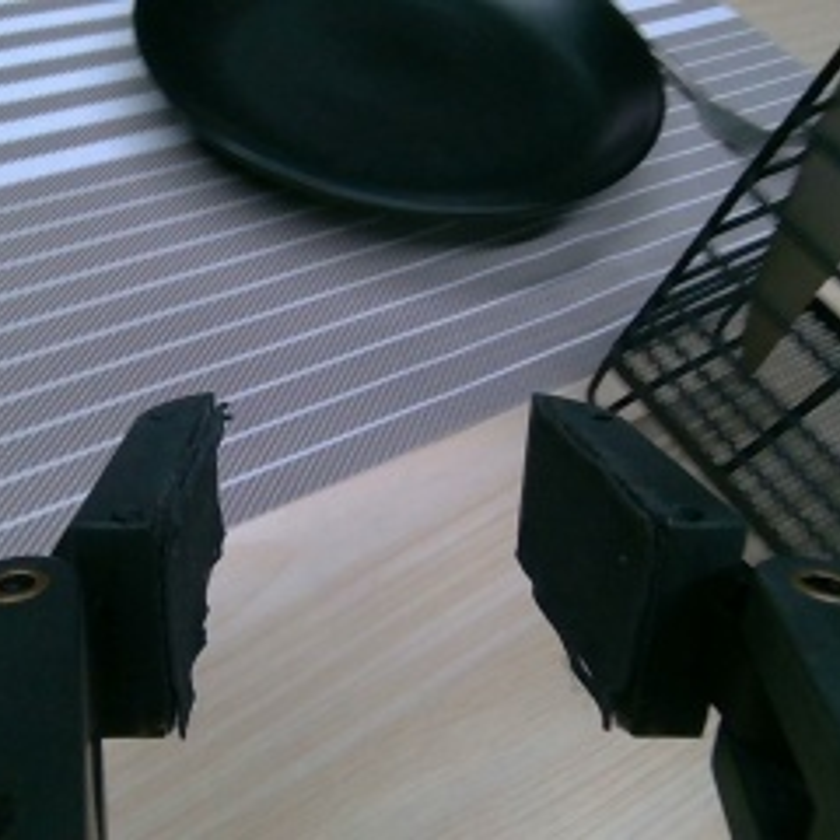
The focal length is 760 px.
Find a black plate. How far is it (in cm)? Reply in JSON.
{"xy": [418, 106], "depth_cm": 30.6}
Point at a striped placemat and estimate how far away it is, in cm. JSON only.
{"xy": [57, 274], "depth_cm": 24.4}
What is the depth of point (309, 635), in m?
0.191
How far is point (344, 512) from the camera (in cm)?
21.1
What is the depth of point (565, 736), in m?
0.185
